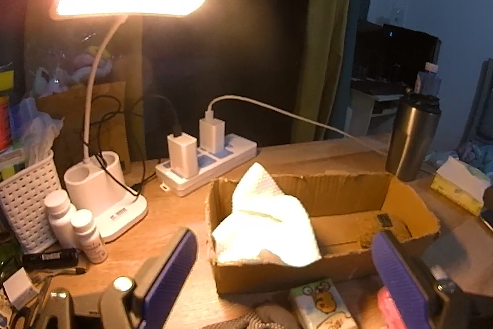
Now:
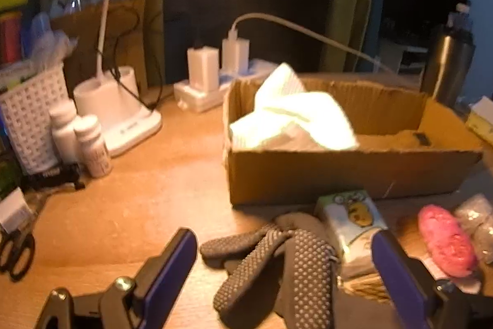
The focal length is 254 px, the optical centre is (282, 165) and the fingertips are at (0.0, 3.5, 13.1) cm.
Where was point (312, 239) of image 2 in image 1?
out of view
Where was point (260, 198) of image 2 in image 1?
[242, 288]
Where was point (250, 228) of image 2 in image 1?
[235, 315]
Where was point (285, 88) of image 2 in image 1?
[259, 187]
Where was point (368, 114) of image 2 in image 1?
[336, 199]
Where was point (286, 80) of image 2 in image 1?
[259, 179]
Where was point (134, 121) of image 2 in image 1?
[122, 206]
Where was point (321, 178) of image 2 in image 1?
[292, 274]
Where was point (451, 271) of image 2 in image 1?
out of view
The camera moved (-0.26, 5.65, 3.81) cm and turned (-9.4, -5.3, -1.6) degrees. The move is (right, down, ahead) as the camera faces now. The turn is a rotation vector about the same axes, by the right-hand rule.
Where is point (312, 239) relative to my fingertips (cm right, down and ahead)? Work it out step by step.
Match in image 1: out of view, so can't triangulate
Depth by eye ≈ 14.5 cm
Right of the camera ≈ 1.8 cm
Down from the camera ≈ 4.4 cm
Offset = (right, down, depth) - fingertips = (1.8, 4.4, 14.5) - (0.0, 3.5, 13.1) = (1.8, 0.9, 1.4) cm
Between the fingers? maybe
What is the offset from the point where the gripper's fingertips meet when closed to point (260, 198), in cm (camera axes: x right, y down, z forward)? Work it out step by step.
Match in image 1: (242, 288)
Lens distortion: too large to triangulate
Depth by eye ≈ 21.2 cm
Right of the camera = (x - centre x) · depth / focal length = (260 - 282) · 21.2 / 254 = -1.8 cm
Down from the camera = (y - centre y) · depth / focal length = (198 - 165) · 21.2 / 254 = 2.8 cm
Offset = (right, down, depth) - fingertips = (-1.8, 2.8, 21.2) - (0.0, 3.5, 13.1) = (-1.8, -0.7, 8.1) cm
Between the fingers? no
